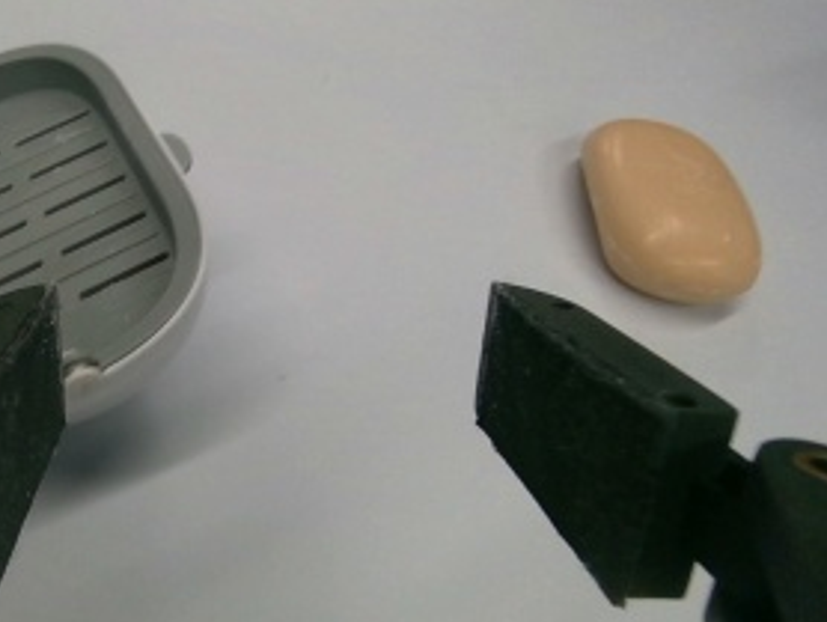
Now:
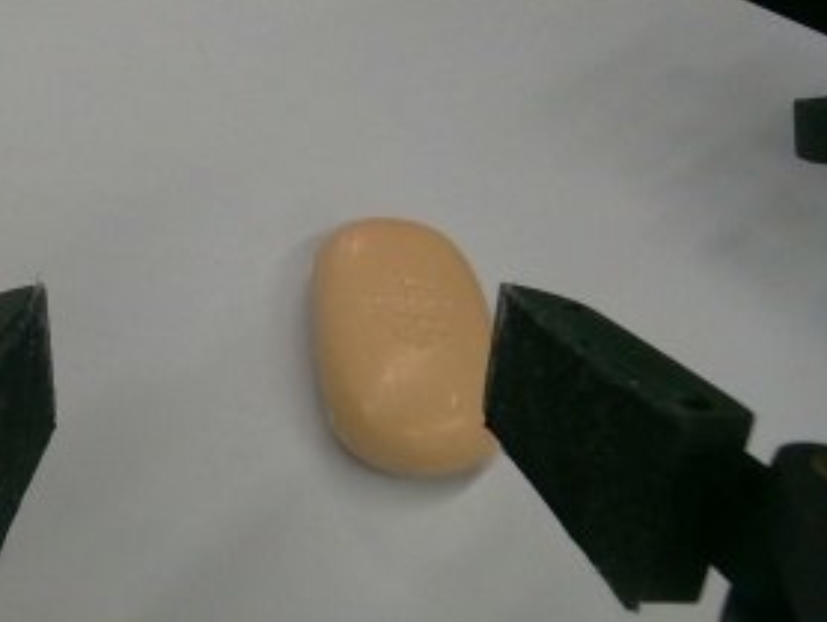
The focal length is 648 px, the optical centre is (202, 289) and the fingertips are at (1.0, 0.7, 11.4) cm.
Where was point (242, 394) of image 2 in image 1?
[525, 231]
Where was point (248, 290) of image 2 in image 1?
[520, 165]
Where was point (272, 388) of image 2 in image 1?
[549, 231]
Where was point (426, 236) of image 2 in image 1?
[679, 133]
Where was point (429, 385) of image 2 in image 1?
[704, 226]
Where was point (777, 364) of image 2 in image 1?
out of view
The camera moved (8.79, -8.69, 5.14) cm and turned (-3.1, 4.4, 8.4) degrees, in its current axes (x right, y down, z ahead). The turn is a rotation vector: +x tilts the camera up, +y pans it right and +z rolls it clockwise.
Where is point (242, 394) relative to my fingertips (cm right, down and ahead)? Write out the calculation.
Same point in image 1: (525, 231)
Lens distortion: small
With the camera's turn undone = (525, 231) rotated by (3.1, -4.4, -8.4) degrees = (454, 156)
Parallax in y = 156 - 394 = -238 px
Pixels from centre = 156 - 289 = -133 px
Depth = (focal length * move down - pixels from centre * move ahead) / parallax = (648 * (-8.69) - (-133) * 5.14) / (-238) = (-5631.12 - (-683.62)) / (-238) = -4947.5 / (-238) = 20.8 cm
Right of the camera = (x - centre x) * depth / focal length = (242 - 202) * 20.8 / 648 = 1.3 cm
Down from the camera = (y - centre y) * depth / focal length = (394 - 289) * 20.8 / 648 = 3.4 cm
From the fingertips = (right, down, depth) - fingertips = (1.3, 3.4, 20.8) - (1.0, 0.7, 11.4) = (0.3, 2.7, 9.4) cm
If I closed now, would that point be between the fingertips? no
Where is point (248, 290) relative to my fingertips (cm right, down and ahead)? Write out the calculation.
Same point in image 1: (520, 165)
Lens distortion: small
With the camera's turn undone = (520, 165) rotated by (3.1, -4.4, -8.4) degrees = (441, 92)
Parallax in y = 92 - 290 = -198 px
Pixels from centre = 92 - 289 = -197 px
Depth = (focal length * move down - pixels from centre * move ahead) / parallax = (648 * (-8.69) - (-197) * 5.14) / (-198) = (-5631.12 - (-1012.58)) / (-198) = -4618.54 / (-198) = 23.3 cm
Right of the camera = (x - centre x) * depth / focal length = (248 - 202) * 23.3 / 648 = 1.7 cm
Down from the camera = (y - centre y) * depth / focal length = (290 - 289) * 23.3 / 648 = 0.0 cm
From the fingertips = (right, down, depth) - fingertips = (1.7, 0.0, 23.3) - (1.0, 0.7, 11.4) = (0.7, -0.7, 11.9) cm
If I closed now, would that point be between the fingertips? no
